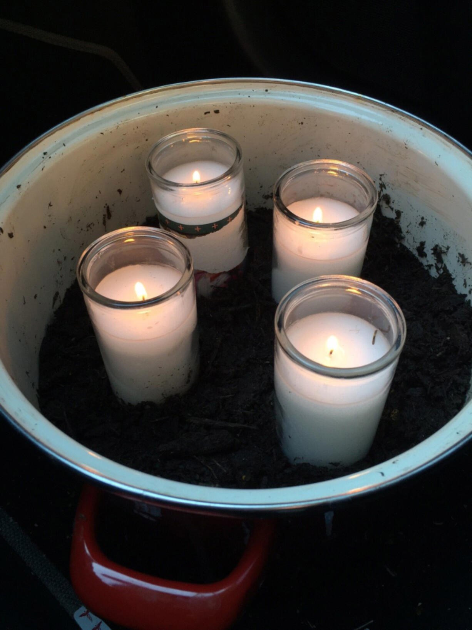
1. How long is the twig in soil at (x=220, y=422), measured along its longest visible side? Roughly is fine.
My estimate is 4 centimeters.
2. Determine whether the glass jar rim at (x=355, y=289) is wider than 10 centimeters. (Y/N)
N
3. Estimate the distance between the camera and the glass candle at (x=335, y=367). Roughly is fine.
42 centimeters or so.
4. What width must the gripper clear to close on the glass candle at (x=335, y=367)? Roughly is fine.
6 centimeters, roughly.
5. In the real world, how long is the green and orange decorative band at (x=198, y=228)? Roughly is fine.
I'd say 5 centimeters.
